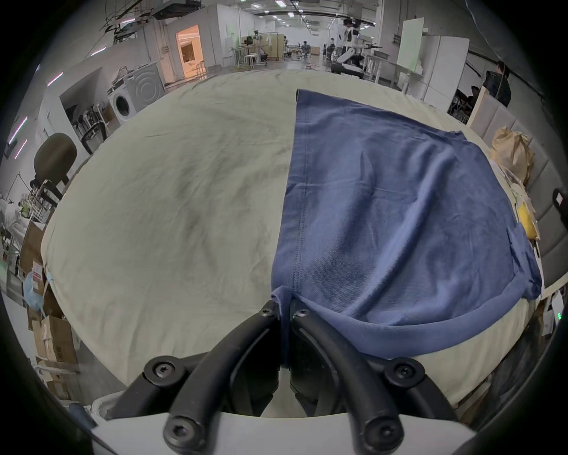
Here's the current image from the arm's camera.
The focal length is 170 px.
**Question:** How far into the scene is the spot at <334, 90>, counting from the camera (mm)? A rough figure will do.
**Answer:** Approximately 382 mm.

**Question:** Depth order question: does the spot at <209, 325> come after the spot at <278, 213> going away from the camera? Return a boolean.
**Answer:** False

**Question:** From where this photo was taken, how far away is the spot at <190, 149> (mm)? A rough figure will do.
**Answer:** Approximately 210 mm.

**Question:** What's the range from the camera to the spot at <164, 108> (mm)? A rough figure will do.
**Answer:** Approximately 379 mm.

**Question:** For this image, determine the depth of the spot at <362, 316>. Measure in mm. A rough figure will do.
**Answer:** Approximately 113 mm.

